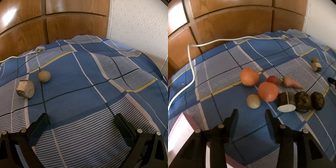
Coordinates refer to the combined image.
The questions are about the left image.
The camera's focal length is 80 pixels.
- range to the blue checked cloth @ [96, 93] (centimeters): 14
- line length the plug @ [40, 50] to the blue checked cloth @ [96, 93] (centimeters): 26
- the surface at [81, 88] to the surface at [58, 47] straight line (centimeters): 23
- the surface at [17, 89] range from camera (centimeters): 11
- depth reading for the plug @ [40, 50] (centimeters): 24
